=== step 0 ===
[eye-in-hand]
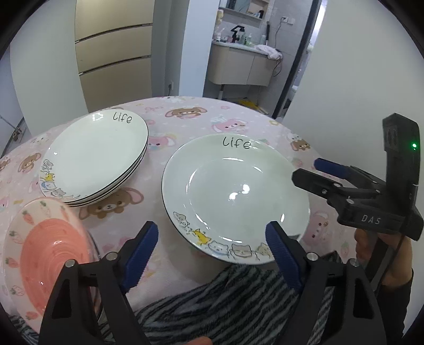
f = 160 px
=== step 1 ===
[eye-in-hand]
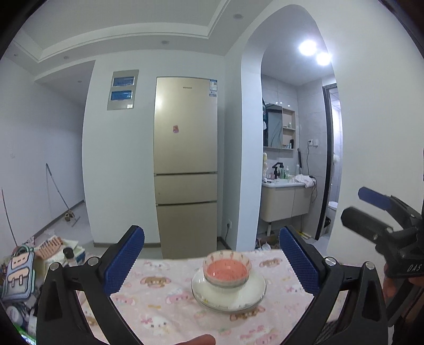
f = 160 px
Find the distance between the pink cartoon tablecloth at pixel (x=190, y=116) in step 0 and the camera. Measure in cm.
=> 33.9
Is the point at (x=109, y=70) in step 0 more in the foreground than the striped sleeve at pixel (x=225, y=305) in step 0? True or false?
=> false
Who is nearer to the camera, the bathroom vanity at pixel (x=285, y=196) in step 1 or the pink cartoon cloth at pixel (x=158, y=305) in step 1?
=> pink cartoon cloth
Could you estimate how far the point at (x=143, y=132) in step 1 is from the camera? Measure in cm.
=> 161.7
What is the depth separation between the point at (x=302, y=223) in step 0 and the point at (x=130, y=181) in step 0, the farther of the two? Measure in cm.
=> 3.5
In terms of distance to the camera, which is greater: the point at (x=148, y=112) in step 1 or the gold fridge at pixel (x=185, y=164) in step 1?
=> point at (x=148, y=112) in step 1
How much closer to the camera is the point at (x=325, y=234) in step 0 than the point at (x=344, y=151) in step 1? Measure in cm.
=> 31.5
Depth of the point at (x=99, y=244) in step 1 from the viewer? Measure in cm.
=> 160.6
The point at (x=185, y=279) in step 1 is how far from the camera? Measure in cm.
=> 44.5
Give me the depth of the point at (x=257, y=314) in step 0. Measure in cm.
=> 10.2
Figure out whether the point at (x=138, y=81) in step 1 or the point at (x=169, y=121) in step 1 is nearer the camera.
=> point at (x=169, y=121) in step 1
